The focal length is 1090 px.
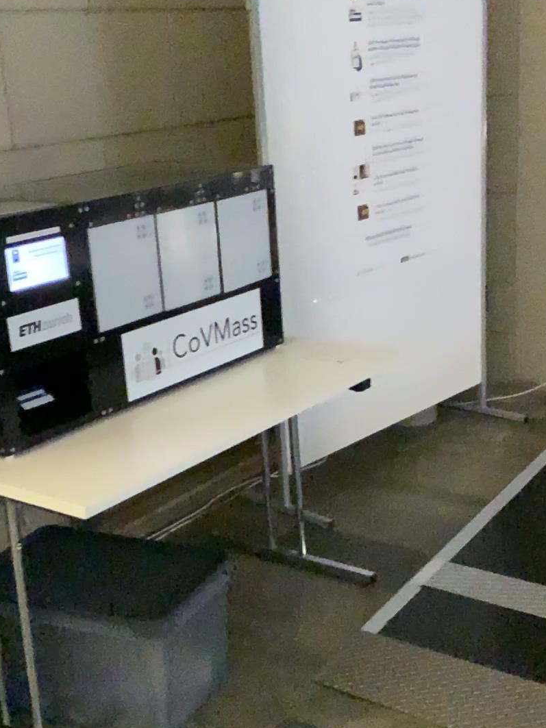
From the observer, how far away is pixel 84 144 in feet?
11.9

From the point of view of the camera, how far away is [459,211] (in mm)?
4218

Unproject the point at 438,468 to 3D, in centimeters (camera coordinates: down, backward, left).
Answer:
(39, -404, -62)

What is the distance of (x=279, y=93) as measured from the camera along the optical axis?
3.44 m

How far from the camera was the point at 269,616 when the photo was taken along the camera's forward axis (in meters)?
3.06

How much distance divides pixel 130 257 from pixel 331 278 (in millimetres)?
1231

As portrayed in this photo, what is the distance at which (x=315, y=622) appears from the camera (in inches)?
118

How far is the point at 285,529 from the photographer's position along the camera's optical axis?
3.53 metres

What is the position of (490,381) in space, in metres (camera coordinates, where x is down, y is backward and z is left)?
(0.07, -4.71, -0.94)

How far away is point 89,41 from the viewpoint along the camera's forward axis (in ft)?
11.7

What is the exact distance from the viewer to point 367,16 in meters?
3.66

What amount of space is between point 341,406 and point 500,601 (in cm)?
110

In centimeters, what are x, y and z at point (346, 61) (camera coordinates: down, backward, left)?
(-100, -363, -24)

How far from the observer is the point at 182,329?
9.16 ft

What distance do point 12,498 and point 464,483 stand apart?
2018 mm
